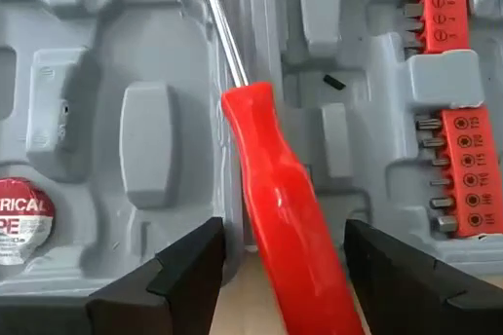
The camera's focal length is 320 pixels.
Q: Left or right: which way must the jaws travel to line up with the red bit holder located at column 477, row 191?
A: Right
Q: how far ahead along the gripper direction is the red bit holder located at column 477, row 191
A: 1.2 cm
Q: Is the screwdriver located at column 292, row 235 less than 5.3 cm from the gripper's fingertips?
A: Yep
